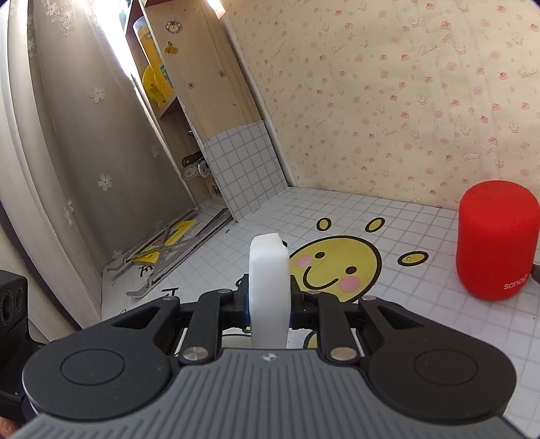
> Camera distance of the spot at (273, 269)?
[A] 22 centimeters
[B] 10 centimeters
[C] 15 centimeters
[B]
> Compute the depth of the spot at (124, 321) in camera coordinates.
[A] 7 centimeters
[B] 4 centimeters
[A]
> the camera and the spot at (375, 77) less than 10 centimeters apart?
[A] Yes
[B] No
[B]
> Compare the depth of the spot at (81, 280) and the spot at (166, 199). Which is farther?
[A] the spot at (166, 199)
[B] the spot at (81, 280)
[A]
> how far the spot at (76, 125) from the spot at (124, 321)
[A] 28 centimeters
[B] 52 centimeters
[B]
